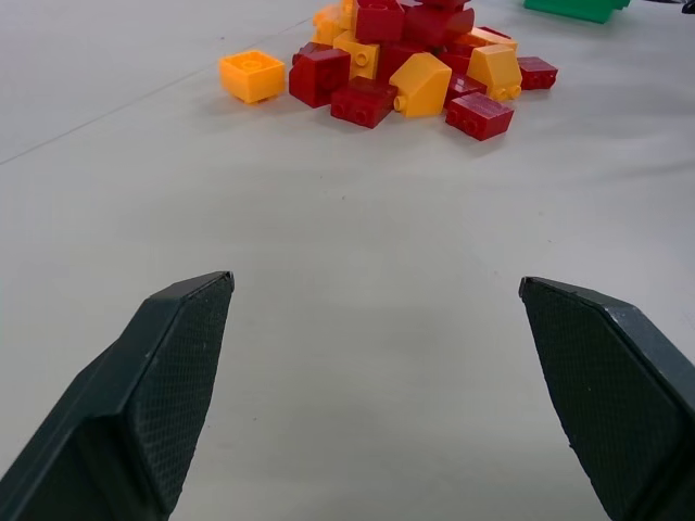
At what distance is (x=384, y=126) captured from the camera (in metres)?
0.276

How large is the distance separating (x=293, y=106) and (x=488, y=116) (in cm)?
12.6

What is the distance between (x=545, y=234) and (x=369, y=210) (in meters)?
0.087

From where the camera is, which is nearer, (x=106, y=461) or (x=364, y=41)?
(x=106, y=461)

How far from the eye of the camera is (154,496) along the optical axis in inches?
2.50

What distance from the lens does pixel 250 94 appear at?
0.894ft

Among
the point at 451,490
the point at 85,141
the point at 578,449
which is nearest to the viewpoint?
the point at 578,449

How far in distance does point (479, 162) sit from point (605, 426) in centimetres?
20.9

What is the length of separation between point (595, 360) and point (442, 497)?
0.202 ft

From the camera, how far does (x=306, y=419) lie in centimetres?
11.8

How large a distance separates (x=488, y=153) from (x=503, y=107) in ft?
0.123

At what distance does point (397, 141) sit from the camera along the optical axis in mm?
265

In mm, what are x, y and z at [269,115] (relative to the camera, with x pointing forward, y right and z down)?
(276, -50, -95)

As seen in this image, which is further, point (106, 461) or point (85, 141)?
point (85, 141)

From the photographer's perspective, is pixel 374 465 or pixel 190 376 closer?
pixel 190 376

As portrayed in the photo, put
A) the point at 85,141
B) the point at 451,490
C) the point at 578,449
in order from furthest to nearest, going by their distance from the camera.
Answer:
the point at 85,141 → the point at 451,490 → the point at 578,449

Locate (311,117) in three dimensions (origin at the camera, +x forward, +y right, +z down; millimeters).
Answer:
(277, -24, -94)

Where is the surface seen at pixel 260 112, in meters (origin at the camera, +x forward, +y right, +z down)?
(0.278, -0.057, -0.098)

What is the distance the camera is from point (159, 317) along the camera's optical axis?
71 mm

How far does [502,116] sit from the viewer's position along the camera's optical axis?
0.885ft

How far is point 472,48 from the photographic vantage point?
32.9 centimetres

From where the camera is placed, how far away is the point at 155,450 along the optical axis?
0.063 metres
